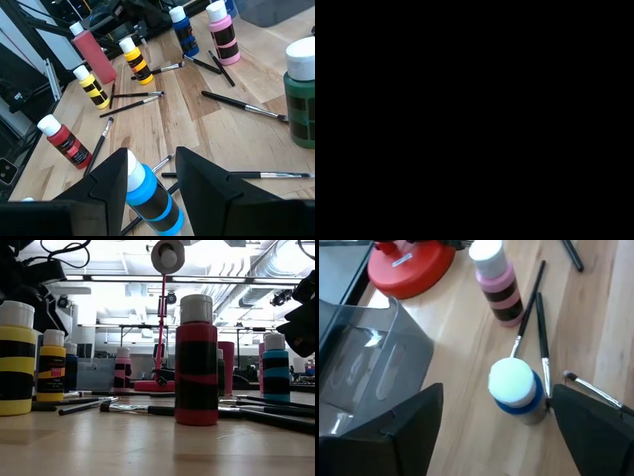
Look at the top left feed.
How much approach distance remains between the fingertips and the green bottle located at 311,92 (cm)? 6.3 centimetres
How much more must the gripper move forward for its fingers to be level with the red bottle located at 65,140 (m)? 0.193 metres
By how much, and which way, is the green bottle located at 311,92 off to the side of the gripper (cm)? right: 12.5 centimetres
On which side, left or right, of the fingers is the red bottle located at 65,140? left
